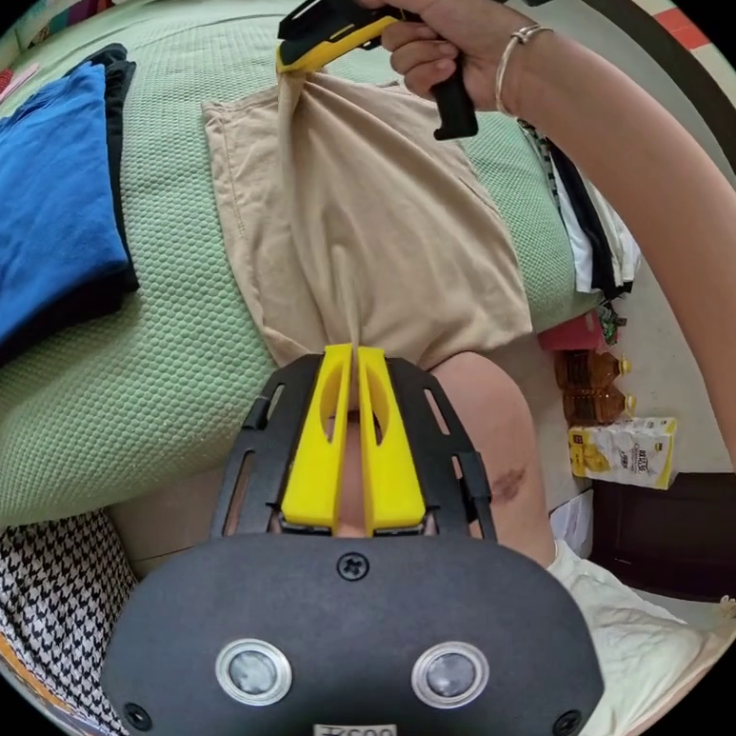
depth check: pixel (530,348) vs pixel (157,305), which is farther
Answer:
pixel (530,348)
Which is closer to where the photo was taken from, pixel (568,475) or pixel (257,251)?
Answer:
pixel (257,251)
Range to pixel (245,183) (inches)? Leave out the unit.
Answer:
8.1
Please report the distance between the lens and pixel (175,273). Report lengths in inches. Leave out the unit.
Answer:
7.3
Not the pixel distance, the real one: how far is pixel (157,305) from pixel (530,348) (inches)? Leave out the unit.
Answer:
53.6
Quick one: depth of pixel (270,227) (inches)? Leave out the unit.
Answer:
8.3
